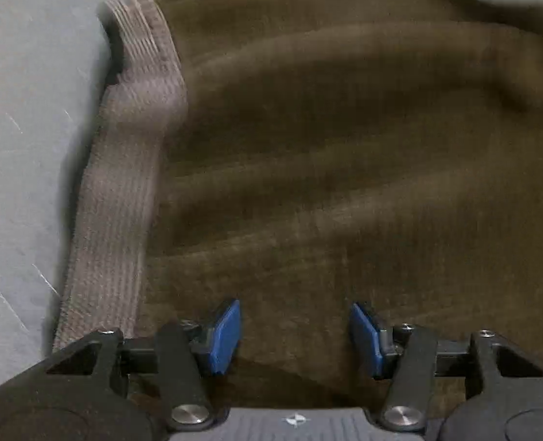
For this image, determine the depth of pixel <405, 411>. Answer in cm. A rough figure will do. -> About 6 centimetres.
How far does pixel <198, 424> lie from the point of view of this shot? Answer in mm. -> The depth is 60 millimetres.
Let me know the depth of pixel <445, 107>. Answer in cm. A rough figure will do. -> Approximately 22 centimetres.
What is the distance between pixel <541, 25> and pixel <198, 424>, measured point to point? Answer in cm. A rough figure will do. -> I'd say 39 centimetres.
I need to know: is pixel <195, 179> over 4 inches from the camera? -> Yep
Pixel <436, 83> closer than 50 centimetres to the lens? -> Yep
